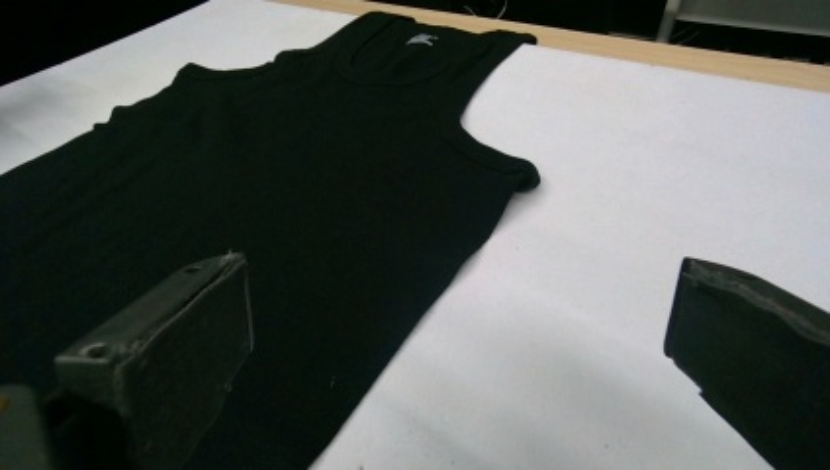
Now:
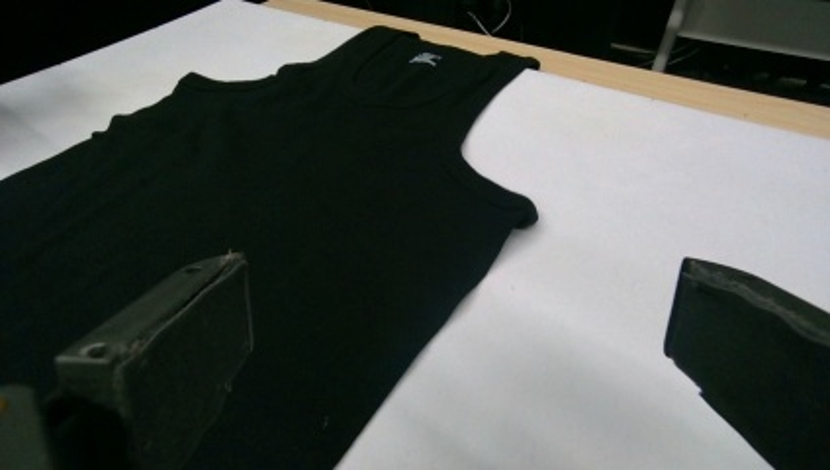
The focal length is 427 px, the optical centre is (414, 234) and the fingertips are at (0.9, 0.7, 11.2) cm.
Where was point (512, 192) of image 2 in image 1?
[513, 157]
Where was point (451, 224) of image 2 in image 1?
[452, 190]
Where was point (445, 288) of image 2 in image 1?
[448, 252]
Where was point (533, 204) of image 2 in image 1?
[535, 167]
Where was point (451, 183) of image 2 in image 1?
[451, 152]
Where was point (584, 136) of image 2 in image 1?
[584, 102]
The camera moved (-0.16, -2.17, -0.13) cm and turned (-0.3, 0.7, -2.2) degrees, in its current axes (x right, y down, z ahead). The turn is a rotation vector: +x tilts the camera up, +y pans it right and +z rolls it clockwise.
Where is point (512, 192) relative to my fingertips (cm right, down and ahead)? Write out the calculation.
Same point in image 1: (513, 157)
Lens distortion: small
Without the rotation = (513, 157) rotated by (0.3, -0.7, 2.2) degrees = (511, 159)
Parallax in y = 159 - 192 = -33 px
Pixels from centre = 159 - 234 = -75 px
Depth = (focal length · move down - pixels from centre · move ahead) / parallax = (427 · (-2.17) - (-75) · (-0.13)) / (-33) = (-926.59 - 9.75) / (-33) = -936.34 / (-33) = 28.4 cm
Right of the camera = (x - centre x) · depth / focal length = (512 - 414) · 28.4 / 427 = 6.5 cm
Down from the camera = (y - centre y) · depth / focal length = (192 - 234) · 28.4 / 427 = -2.8 cm
From the fingertips = (right, down, depth) - fingertips = (6.5, -2.8, 28.4) - (0.9, 0.7, 11.2) = (5.6, -3.5, 17.2) cm
Between the fingers? no
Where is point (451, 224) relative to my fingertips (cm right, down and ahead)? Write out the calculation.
Same point in image 1: (452, 190)
Lens distortion: small
Without the rotation = (452, 190) rotated by (0.3, -0.7, 2.2) degrees = (448, 189)
Parallax in y = 189 - 224 = -35 px
Pixels from centre = 189 - 234 = -45 px
Depth = (focal length · move down - pixels from centre · move ahead) / parallax = (427 · (-2.17) - (-45) · (-0.13)) / (-35) = (-926.59 - 5.85) / (-35) = -932.44 / (-35) = 26.6 cm
Right of the camera = (x - centre x) · depth / focal length = (451 - 414) · 26.6 / 427 = 2.3 cm
Down from the camera = (y - centre y) · depth / focal length = (224 - 234) · 26.6 / 427 = -0.6 cm
From the fingertips = (right, down, depth) - fingertips = (2.3, -0.6, 26.6) - (0.9, 0.7, 11.2) = (1.4, -1.3, 15.4) cm
Between the fingers? no
